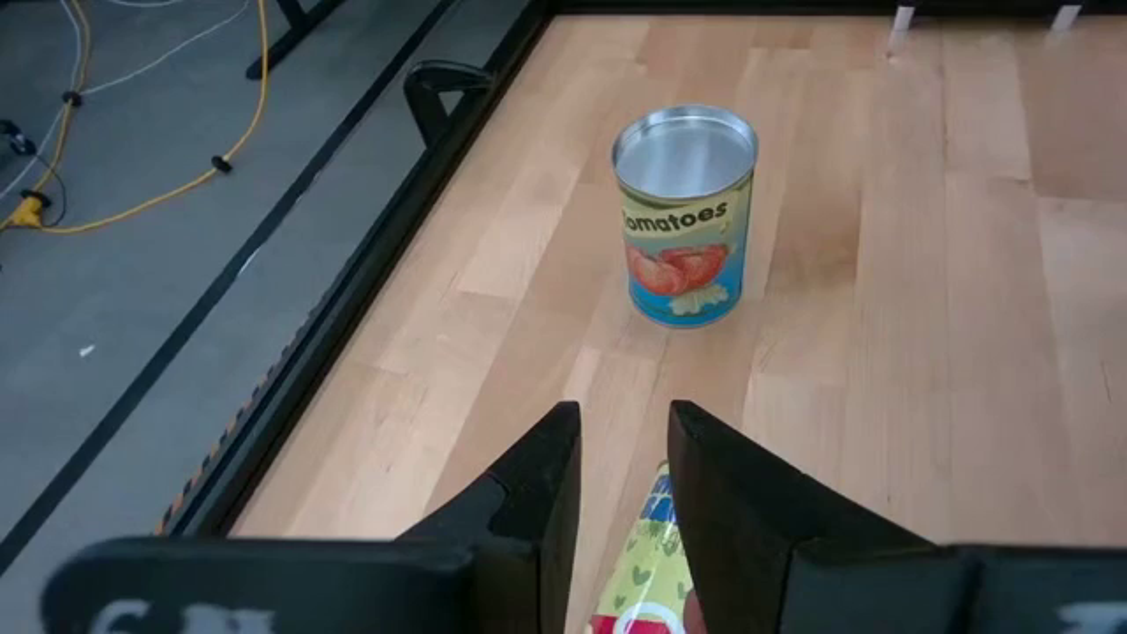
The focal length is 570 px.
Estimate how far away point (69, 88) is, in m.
2.684
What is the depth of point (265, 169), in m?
2.032
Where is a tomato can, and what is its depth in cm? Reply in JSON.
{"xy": [685, 215], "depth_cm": 25.9}
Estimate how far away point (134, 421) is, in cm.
146.8
